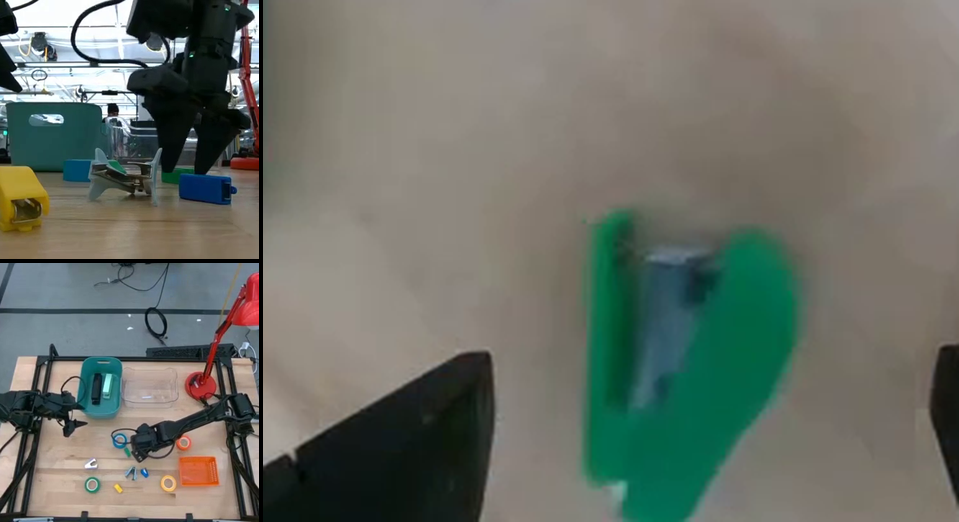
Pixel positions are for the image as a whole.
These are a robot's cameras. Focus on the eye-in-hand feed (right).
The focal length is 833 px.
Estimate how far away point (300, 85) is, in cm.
12.6
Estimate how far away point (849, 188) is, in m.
0.115
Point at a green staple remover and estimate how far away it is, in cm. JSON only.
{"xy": [690, 369], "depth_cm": 10.9}
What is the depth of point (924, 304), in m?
0.116
